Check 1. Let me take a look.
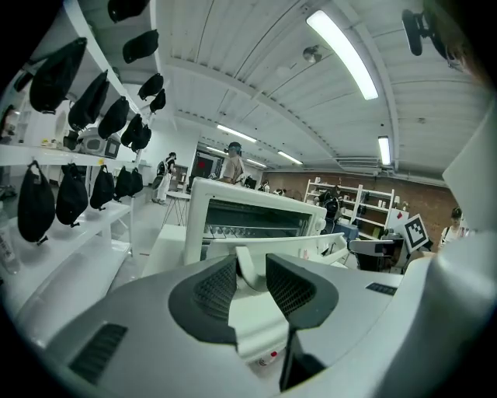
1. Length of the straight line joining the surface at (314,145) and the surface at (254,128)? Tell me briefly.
The surface at (314,145) and the surface at (254,128) are 1.95m apart.
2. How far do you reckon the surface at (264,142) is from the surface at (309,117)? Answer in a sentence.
The straight-line distance between the surface at (264,142) and the surface at (309,117) is 2.26m.
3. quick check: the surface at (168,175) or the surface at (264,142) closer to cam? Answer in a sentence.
Between the surface at (168,175) and the surface at (264,142), the one closer to the camera is the surface at (168,175).
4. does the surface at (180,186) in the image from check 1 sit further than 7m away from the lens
No.
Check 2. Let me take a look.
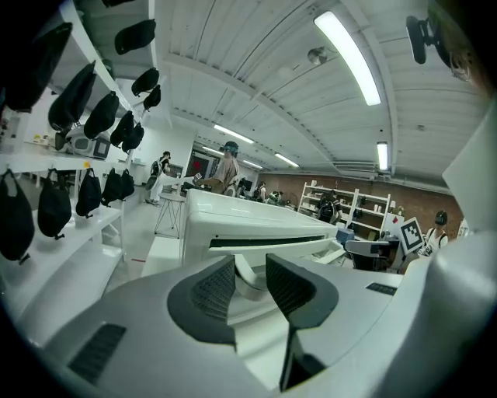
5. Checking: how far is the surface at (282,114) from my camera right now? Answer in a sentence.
The surface at (282,114) has a depth from the camera of 2.09m.
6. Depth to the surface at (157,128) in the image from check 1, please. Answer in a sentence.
The surface at (157,128) in the image from check 1 sits 3.23m from the camera.
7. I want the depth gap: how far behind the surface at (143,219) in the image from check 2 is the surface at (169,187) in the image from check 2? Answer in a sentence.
The range offset of the surface at (169,187) in the image from check 2 beyond the surface at (143,219) in the image from check 2 is 1.70m.
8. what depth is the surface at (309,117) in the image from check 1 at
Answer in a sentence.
The depth of the surface at (309,117) in the image from check 1 is 2.16m.
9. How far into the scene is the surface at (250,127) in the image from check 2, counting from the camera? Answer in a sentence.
The surface at (250,127) in the image from check 2 appears at a camera distance of 3.19m.
